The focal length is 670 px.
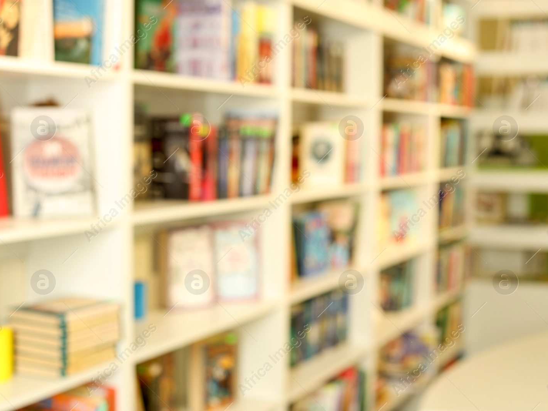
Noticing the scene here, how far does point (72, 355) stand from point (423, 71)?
2645 mm

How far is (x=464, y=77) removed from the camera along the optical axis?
4.26 meters

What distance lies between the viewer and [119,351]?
1.87 meters

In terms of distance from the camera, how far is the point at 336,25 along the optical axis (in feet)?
9.94

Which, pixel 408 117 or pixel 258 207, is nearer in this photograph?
pixel 258 207

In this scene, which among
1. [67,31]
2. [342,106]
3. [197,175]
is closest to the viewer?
[67,31]

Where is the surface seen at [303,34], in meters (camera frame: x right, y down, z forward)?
(0.12, -0.67, 2.65)

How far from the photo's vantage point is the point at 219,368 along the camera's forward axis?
2324 millimetres

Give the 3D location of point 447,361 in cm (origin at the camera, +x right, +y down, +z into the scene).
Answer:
(110, 99, 427)

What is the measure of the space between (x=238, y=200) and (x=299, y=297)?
0.56 metres

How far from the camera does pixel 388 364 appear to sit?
11.4 feet

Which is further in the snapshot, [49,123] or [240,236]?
[240,236]

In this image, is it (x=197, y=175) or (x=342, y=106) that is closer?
(x=197, y=175)

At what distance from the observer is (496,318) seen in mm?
4440

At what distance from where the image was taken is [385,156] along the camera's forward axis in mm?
3322

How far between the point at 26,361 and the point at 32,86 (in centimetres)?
78

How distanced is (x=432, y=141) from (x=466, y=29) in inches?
39.3

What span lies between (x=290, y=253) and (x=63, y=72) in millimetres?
1351

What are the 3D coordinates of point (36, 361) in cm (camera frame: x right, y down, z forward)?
(-61, 40, 172)

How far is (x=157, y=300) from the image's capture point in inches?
93.7

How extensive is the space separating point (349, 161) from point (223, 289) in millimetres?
927

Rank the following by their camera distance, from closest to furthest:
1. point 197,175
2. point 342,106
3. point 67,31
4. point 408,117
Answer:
point 67,31 → point 197,175 → point 342,106 → point 408,117

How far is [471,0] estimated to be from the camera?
430 centimetres
